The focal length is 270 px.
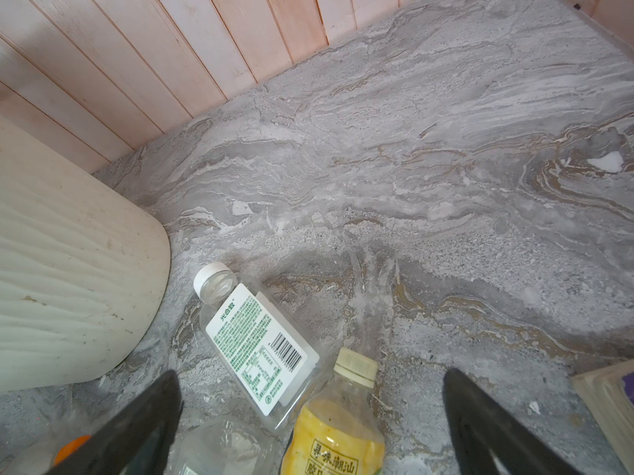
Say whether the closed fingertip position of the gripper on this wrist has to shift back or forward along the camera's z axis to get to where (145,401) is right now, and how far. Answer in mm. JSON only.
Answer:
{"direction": "back", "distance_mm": 18}

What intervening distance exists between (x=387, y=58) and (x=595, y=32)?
8.09 inches

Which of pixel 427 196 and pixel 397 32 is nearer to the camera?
pixel 427 196

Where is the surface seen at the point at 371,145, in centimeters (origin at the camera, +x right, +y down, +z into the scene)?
(6.3, -10.1, 31.0)

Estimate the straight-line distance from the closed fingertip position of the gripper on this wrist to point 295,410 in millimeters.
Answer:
124

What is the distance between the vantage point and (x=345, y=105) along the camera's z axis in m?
0.35

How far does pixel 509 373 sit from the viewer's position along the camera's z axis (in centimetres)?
19.5

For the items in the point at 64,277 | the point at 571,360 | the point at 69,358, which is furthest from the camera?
the point at 69,358

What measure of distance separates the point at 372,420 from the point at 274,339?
9.0cm

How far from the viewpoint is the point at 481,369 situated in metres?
0.20

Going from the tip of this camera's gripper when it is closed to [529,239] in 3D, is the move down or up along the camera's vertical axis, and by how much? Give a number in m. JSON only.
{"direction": "up", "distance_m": 0.048}

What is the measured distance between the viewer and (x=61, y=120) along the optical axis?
0.46m

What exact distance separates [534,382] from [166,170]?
506mm

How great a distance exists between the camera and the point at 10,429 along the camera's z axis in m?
0.33

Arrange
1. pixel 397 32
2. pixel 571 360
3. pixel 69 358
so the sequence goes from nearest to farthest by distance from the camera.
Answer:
pixel 571 360
pixel 69 358
pixel 397 32

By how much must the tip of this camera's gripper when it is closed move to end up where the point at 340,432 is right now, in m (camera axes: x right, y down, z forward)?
(0.018, 0.063, 0.070)

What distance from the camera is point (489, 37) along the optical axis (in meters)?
0.31

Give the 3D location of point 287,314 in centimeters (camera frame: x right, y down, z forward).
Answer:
(-2.8, 6.5, 24.2)

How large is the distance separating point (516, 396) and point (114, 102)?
647 millimetres

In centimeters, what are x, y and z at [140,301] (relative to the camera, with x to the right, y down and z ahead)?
(-20.3, 6.8, 30.0)

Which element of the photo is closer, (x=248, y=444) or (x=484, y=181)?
(x=248, y=444)

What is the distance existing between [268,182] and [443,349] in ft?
0.84

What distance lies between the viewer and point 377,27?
0.39 metres

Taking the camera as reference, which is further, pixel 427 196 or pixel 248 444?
pixel 427 196

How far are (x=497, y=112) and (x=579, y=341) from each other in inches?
8.06

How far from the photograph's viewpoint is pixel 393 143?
301mm

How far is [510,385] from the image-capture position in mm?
193
